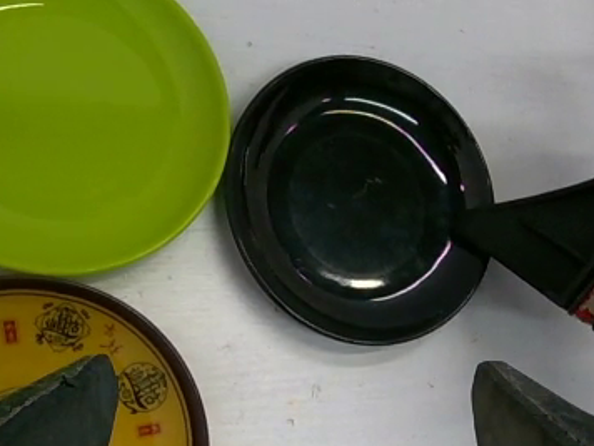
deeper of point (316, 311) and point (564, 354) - Point (564, 354)
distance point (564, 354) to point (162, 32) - 0.282 m
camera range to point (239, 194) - 0.312 m
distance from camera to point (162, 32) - 0.323 m
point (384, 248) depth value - 0.345 m
